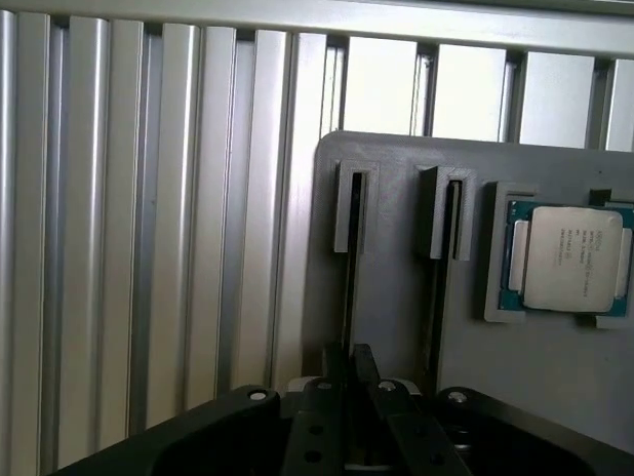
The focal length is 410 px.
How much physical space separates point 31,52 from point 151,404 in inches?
6.53

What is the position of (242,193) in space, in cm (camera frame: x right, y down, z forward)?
(-3.3, -2.0, 18.2)

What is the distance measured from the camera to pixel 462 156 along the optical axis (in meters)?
0.172

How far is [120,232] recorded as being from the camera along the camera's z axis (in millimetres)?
180

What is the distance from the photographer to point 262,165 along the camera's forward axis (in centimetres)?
18.0

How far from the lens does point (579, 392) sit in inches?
7.00

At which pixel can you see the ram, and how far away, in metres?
(351, 268), 0.164 metres

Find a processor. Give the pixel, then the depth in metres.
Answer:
[568,260], 0.161 metres

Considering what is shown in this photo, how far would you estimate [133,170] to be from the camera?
0.587ft

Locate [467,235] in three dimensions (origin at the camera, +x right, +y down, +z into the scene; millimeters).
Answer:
(55, -1, 149)

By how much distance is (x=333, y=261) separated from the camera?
0.175m

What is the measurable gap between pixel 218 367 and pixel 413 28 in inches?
6.92

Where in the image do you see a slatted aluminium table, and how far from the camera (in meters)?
[142,245], 0.182 meters

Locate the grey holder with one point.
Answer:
(397,319)

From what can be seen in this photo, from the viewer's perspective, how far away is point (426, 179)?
6.44 inches

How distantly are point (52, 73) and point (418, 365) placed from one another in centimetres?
20.6

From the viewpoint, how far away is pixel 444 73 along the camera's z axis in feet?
0.586

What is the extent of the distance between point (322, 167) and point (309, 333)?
0.073 metres
